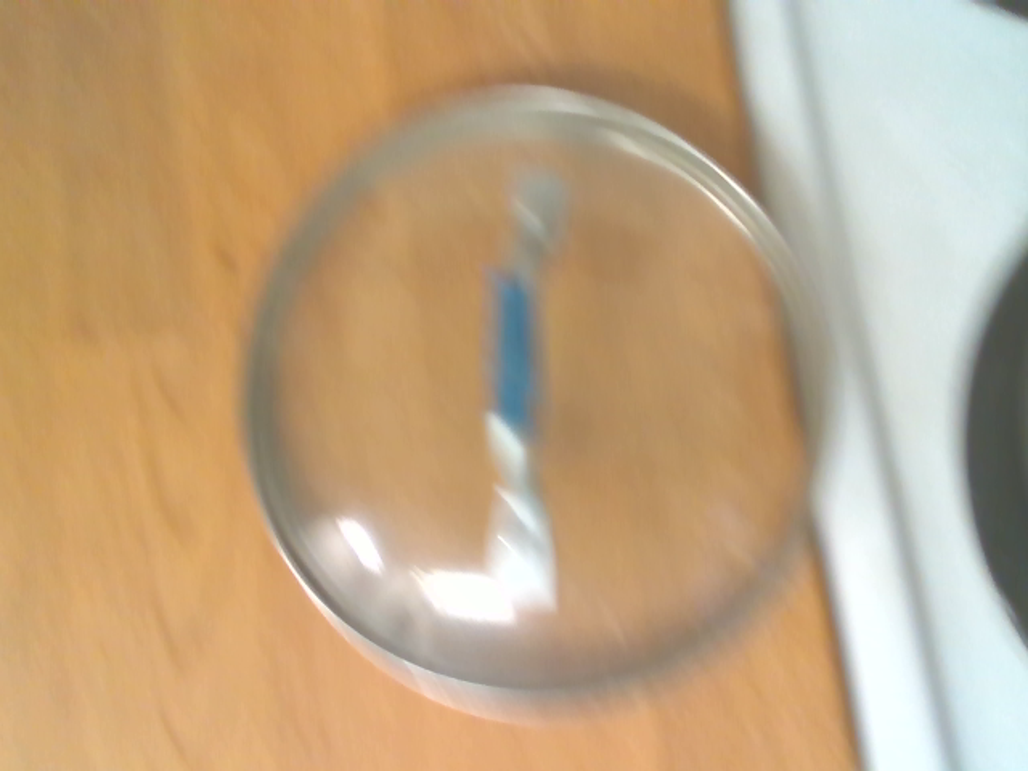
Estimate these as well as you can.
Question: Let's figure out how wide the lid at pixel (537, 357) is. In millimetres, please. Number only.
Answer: 160

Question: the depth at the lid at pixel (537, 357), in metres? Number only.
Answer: 0.278

